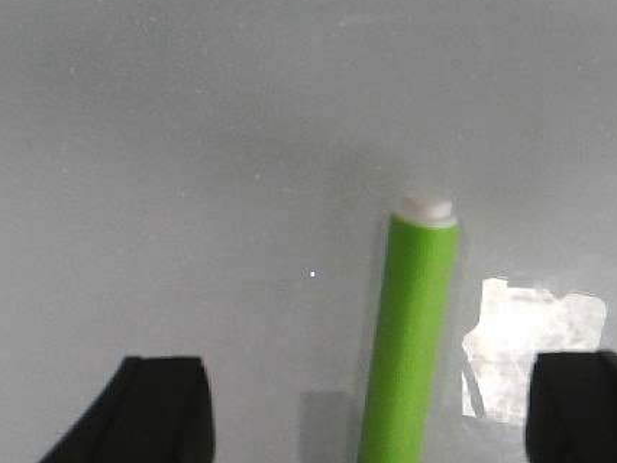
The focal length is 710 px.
(1) For this image, determine the depth of point (99,442). Tell me briefly.
Solution: Point (99,442) sits about 9.1 centimetres away.
(2) For this image, determine the depth of point (144,285). Tell me briefly.
Solution: Point (144,285) sits about 18.7 centimetres away.
(3) For this image, determine the depth of point (147,272). Tell me briefly.
Solution: Point (147,272) sits about 18.6 centimetres away.
(4) For this image, determine the depth of point (606,213). Tell me briefly.
Solution: Point (606,213) sits about 16.5 centimetres away.
